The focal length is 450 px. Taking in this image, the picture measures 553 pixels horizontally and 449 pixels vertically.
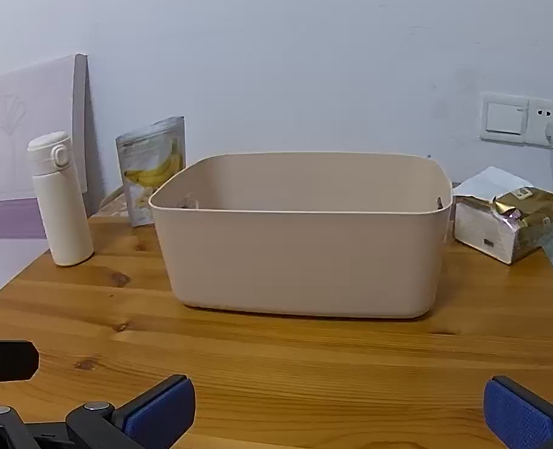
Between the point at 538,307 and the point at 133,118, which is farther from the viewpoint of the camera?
the point at 133,118

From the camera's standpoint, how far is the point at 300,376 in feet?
1.202

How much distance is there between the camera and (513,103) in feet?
2.376

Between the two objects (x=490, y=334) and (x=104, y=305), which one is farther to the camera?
(x=104, y=305)

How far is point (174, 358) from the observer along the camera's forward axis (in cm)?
40.3

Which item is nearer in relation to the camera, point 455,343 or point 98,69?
point 455,343

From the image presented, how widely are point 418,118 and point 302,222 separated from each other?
503mm

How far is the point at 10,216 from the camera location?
0.949 m

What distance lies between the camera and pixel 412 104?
0.776 meters

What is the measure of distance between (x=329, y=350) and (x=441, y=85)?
565 mm

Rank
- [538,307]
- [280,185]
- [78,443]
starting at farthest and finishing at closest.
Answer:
1. [280,185]
2. [538,307]
3. [78,443]

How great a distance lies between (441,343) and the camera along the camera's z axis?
1.273 feet

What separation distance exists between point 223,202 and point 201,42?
0.390 metres

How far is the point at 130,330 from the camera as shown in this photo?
448 millimetres

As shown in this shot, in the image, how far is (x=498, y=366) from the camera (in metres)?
0.347

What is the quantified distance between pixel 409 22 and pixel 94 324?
0.681 metres

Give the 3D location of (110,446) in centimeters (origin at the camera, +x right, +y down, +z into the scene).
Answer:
(-3.2, 4.0, 7.3)

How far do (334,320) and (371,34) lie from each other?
0.543 m

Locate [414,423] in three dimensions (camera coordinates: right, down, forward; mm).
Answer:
(100, 148, 303)

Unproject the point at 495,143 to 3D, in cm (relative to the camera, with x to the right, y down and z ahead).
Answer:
(39.9, -16.0, 76.3)

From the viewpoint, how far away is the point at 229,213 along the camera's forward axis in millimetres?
396

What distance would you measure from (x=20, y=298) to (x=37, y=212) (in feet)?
1.499

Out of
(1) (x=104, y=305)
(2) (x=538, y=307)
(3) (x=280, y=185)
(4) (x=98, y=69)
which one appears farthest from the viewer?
(4) (x=98, y=69)
